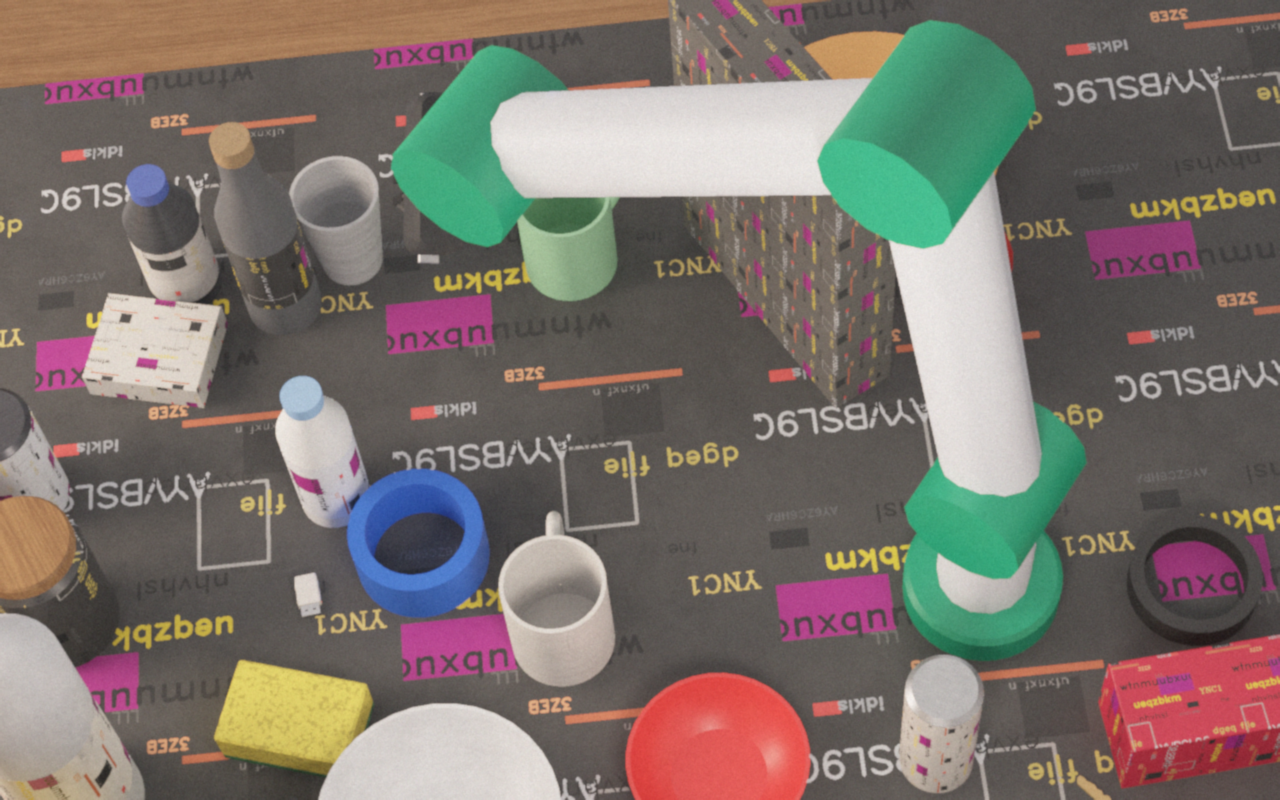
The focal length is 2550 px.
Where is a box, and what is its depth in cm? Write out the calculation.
Pixel: (155, 350)
Edge pixels: (93, 342), (217, 358)
Size in pixels = sqrt((217 - 93)**2 + (358 - 342)**2) = 125 px
Actual size ~ 10.0 cm
Depth = focal length * actual size / size in pixels = 2550 * 10.0 / 125 = 204.0 cm
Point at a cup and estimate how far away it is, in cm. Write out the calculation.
Pixel: (340, 217)
Edge pixels: (323, 158), (363, 282)
Size in pixels = sqrt((363 - 323)**2 + (282 - 158)**2) = 130 px
Actual size ~ 10.7 cm
Depth = focal length * actual size / size in pixels = 2550 * 10.7 / 130 = 209.9 cm
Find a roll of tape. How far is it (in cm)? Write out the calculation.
Pixel: (405, 502)
Edge pixels: (396, 473), (442, 613)
Size in pixels = sqrt((442 - 396)**2 + (613 - 473)**2) = 147 px
Actual size ~ 11.2 cm
Depth = focal length * actual size / size in pixels = 2550 * 11.2 / 147 = 194.3 cm
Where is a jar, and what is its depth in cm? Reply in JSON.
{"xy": [55, 577], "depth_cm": 181.1}
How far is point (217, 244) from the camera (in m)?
2.10
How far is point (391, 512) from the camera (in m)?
1.95
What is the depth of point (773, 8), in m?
2.19
